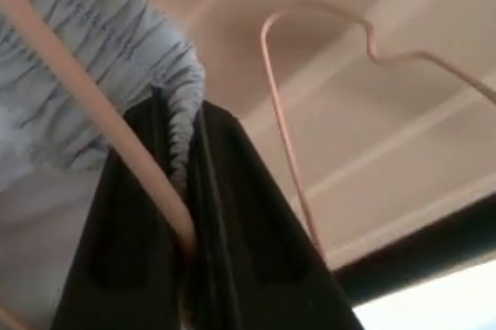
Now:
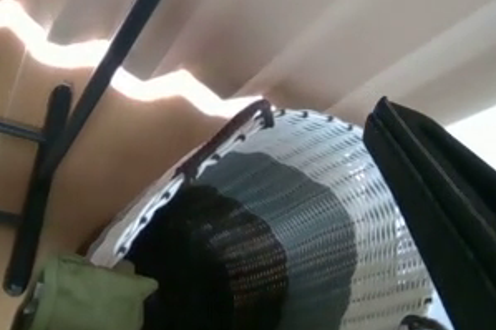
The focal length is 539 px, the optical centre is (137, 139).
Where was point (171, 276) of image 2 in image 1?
out of view
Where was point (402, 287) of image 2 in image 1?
out of view
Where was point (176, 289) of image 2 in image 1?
out of view
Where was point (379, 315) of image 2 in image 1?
out of view
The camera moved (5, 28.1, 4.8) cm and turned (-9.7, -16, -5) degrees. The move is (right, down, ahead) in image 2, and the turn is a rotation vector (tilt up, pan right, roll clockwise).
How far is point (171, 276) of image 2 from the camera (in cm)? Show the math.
In image 1: out of view, so can't triangulate
Estimated depth ~ 97.1 cm
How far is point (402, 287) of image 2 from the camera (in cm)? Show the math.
In image 1: out of view, so can't triangulate
Estimated depth ~ 67.4 cm
